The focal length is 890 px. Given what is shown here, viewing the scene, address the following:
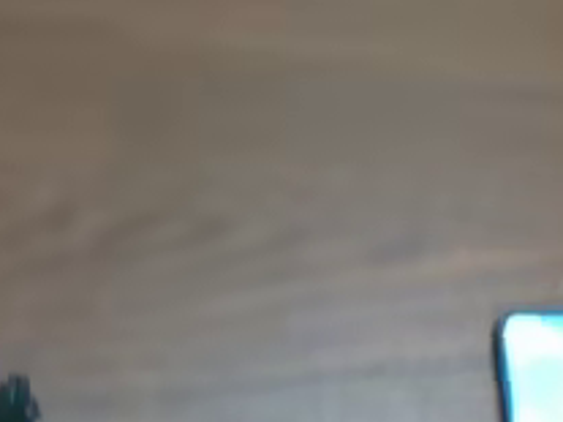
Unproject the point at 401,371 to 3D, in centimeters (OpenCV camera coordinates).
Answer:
(4.8, 6.3, 35.1)

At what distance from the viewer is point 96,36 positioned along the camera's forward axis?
1.324 feet

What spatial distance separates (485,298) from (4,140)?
204 mm

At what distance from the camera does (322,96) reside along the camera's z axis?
1.330 feet

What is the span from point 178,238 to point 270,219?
0.04m

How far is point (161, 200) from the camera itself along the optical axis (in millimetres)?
372

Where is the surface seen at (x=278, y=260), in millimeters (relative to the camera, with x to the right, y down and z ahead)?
(1, 19, 366)

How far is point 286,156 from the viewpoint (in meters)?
0.39

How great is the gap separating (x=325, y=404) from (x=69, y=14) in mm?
203

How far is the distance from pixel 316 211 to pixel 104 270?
0.09 metres

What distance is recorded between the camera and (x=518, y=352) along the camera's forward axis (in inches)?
13.84

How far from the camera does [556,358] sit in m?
0.35

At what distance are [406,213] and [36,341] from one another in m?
0.15

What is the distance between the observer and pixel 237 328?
13.83 inches

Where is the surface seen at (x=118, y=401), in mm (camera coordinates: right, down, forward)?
(-54, 66, 334)

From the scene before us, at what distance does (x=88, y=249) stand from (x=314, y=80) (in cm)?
12.4

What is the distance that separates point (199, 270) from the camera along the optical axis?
14.17 inches

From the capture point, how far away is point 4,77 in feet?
1.27
